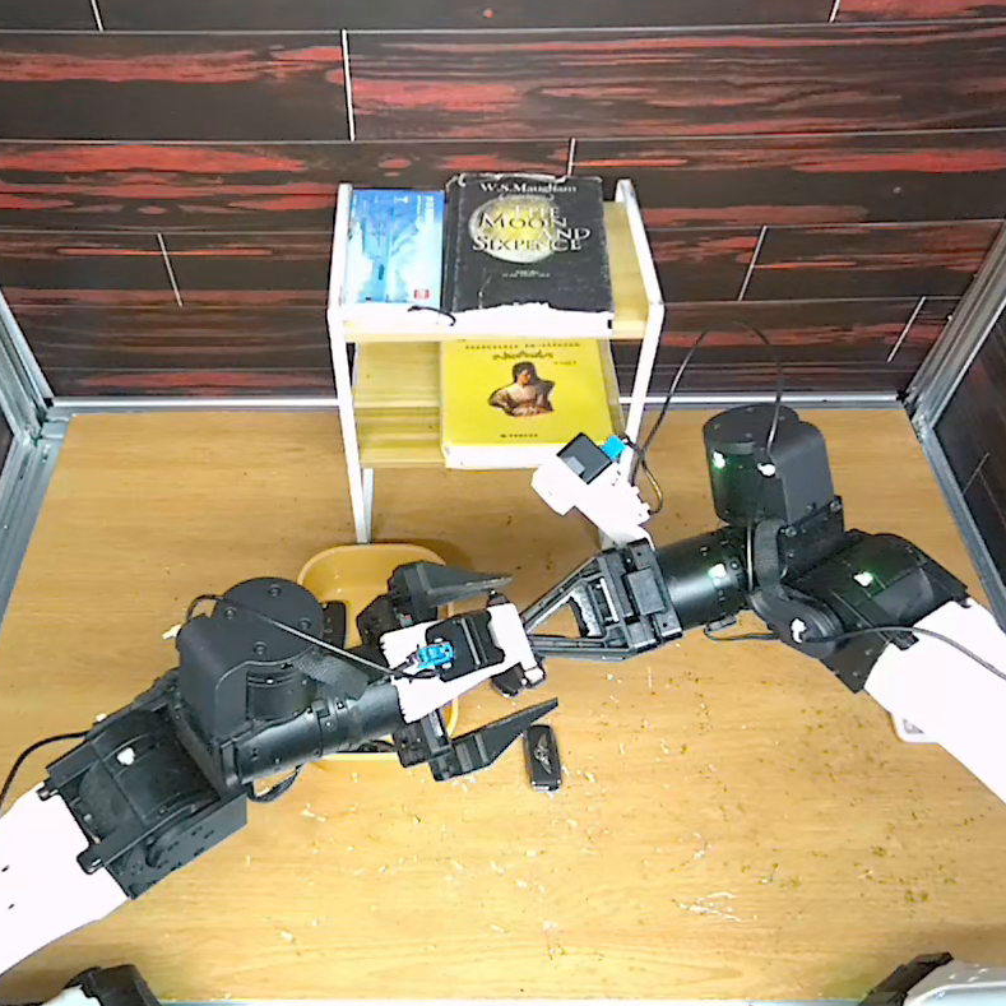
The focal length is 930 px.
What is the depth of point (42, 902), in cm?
44.6
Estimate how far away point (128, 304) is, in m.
1.14
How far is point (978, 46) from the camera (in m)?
0.90
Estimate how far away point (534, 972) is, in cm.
81.1
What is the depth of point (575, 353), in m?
1.02
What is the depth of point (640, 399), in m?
0.90
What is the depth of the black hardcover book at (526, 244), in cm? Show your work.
Edge pixels: (443, 244), (610, 244)
Physical span ≈ 15.7 cm
Span in the image = 610 − 443 = 167 px
Depth = focal length × physical span / span in the image = 930 × 15.7 / 167 = 87.4 cm
